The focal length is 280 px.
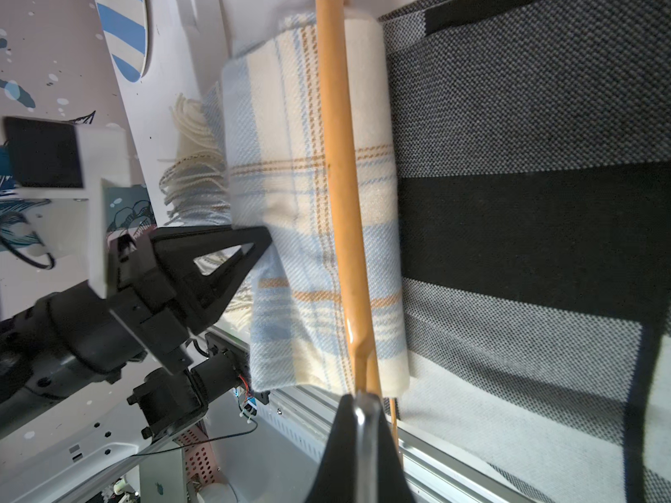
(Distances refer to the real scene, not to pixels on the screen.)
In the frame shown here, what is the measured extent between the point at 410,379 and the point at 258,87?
0.246 m

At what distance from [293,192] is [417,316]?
13.1 centimetres

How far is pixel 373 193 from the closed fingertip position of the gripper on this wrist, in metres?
0.129

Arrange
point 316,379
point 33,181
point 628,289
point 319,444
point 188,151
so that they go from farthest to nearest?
point 319,444, point 188,151, point 316,379, point 33,181, point 628,289

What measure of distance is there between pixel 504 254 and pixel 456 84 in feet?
0.324

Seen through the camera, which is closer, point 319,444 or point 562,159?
point 562,159

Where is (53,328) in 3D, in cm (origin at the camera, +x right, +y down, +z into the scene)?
(-16.4, 4.2, 18.0)

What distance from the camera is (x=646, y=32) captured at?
10.5 cm

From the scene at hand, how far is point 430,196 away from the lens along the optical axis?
0.621 ft

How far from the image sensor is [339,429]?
78 mm

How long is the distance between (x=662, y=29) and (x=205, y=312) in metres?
0.277

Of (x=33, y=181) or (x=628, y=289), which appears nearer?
(x=628, y=289)

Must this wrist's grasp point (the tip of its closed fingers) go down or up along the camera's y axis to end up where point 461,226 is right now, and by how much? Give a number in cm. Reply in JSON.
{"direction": "up", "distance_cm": 6.5}

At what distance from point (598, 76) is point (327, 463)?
0.588 ft

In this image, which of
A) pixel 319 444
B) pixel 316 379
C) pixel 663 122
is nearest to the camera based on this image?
pixel 663 122

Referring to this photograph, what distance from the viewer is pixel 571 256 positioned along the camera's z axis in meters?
0.143

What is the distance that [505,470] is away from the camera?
20.2cm

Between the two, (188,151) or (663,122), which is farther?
(188,151)

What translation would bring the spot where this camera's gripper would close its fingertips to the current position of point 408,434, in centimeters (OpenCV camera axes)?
(6.6, 12.4, 18.7)

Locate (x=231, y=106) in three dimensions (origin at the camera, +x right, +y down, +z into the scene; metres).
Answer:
(-0.075, -0.100, 0.214)

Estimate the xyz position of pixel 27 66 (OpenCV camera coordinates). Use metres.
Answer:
(-0.547, -0.309, 0.550)

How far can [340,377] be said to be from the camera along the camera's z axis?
226mm

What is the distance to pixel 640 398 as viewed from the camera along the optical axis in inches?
5.43

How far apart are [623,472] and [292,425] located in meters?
0.398

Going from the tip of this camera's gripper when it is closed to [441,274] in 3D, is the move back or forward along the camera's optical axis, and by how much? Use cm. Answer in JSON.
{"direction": "forward", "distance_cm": 10.4}

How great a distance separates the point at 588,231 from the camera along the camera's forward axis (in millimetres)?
135

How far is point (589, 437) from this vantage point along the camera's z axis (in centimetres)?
15.7
